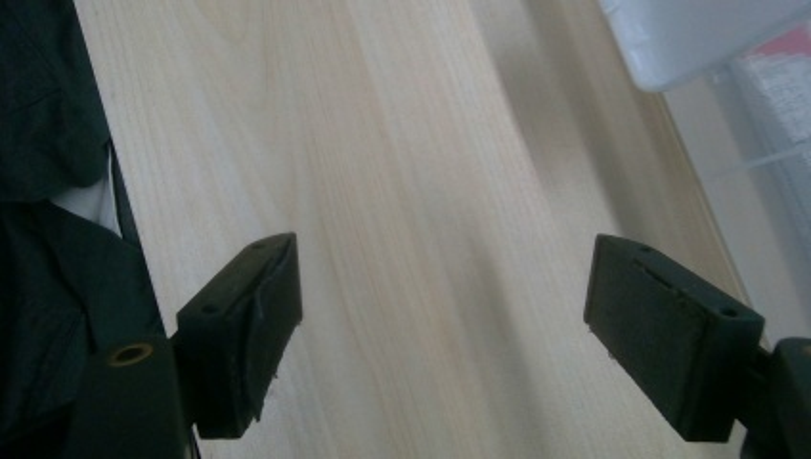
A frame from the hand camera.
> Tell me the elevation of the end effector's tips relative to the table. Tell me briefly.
I'd estimate 4.9 cm.
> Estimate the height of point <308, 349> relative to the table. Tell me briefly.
It's 0.0 cm up.
